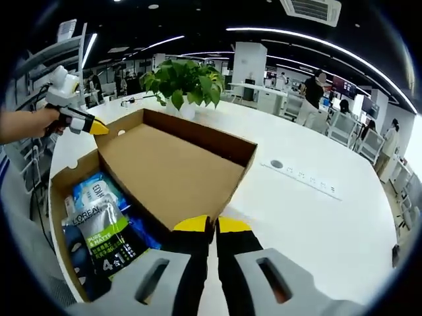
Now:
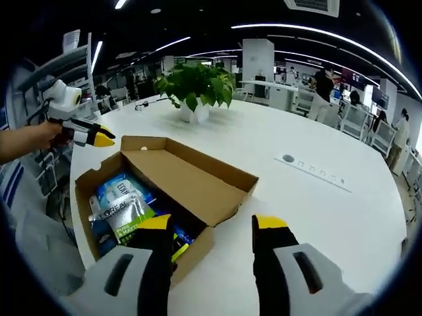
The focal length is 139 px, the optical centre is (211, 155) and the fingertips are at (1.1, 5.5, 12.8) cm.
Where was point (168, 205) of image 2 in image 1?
[142, 214]
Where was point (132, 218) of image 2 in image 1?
[104, 227]
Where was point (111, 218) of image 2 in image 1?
[83, 224]
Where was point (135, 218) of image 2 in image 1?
[108, 226]
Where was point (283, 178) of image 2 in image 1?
[270, 185]
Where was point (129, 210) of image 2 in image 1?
[101, 217]
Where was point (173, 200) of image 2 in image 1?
[147, 210]
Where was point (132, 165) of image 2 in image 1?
[106, 165]
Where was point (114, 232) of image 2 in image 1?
[85, 240]
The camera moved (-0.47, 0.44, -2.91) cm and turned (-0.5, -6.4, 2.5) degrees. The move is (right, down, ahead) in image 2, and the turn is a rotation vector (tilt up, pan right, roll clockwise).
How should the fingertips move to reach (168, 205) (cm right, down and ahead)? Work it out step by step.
Match in image 1: (142, 214)
Lens distortion: too large to triangulate
Depth by eye ≈ 20.5 cm
Right of the camera ≈ -6.9 cm
Down from the camera ≈ 8.0 cm
Offset = (right, down, depth) − fingertips = (-6.9, 8.0, 20.5) − (1.1, 5.5, 12.8) = (-8.0, 2.5, 7.7) cm
If I closed now, would that point be between the fingertips? no
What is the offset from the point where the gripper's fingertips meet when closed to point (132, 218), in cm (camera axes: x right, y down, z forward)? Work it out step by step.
Match in image 1: (104, 227)
Lens distortion: too large to triangulate
Depth by eye ≈ 17.6 cm
Right of the camera ≈ -12.3 cm
Down from the camera ≈ 9.9 cm
Offset = (right, down, depth) − fingertips = (-12.3, 9.9, 17.6) − (1.1, 5.5, 12.8) = (-13.4, 4.4, 4.8) cm
If I closed now, would that point be between the fingertips? no
